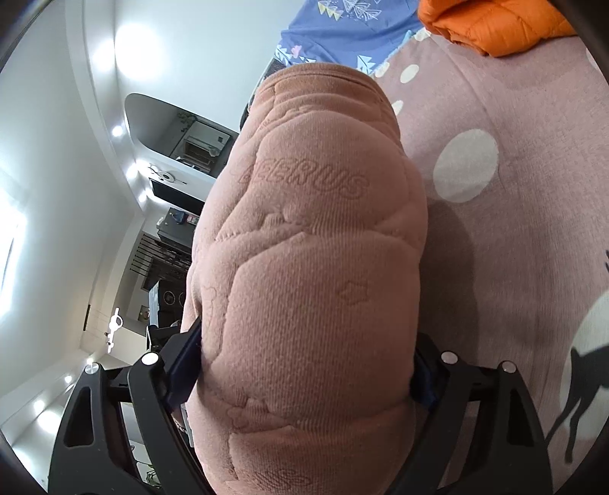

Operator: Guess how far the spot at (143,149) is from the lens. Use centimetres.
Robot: 239.8
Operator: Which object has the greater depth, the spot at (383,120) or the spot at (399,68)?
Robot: spot at (399,68)
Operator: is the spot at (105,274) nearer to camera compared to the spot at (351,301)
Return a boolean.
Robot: False
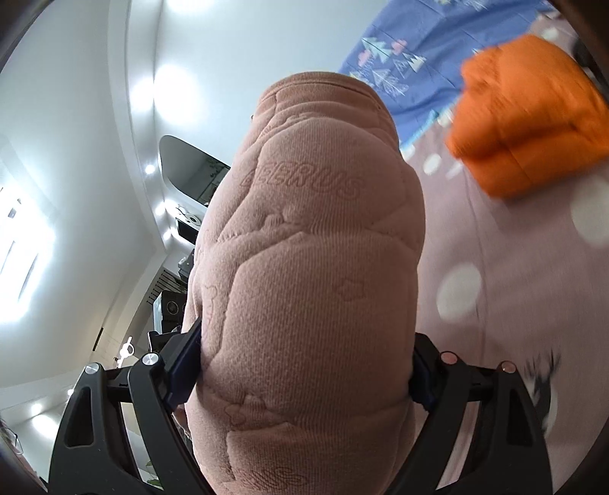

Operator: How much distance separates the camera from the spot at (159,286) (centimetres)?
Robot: 385.3
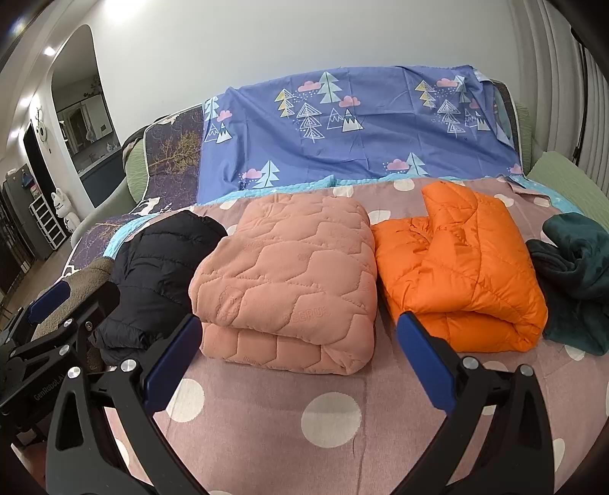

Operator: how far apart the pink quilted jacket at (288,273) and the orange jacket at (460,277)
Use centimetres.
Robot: 17.6
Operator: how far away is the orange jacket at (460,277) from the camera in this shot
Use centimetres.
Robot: 19.1
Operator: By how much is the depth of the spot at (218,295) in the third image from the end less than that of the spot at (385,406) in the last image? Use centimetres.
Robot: 12.3
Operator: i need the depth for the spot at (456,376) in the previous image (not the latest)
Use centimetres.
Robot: 6.1
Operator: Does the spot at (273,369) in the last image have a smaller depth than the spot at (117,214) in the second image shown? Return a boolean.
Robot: True
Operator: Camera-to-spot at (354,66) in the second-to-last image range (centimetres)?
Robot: 82.7
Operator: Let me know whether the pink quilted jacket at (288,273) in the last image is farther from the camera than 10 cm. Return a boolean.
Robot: True
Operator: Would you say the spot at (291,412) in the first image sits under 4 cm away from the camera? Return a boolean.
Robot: False
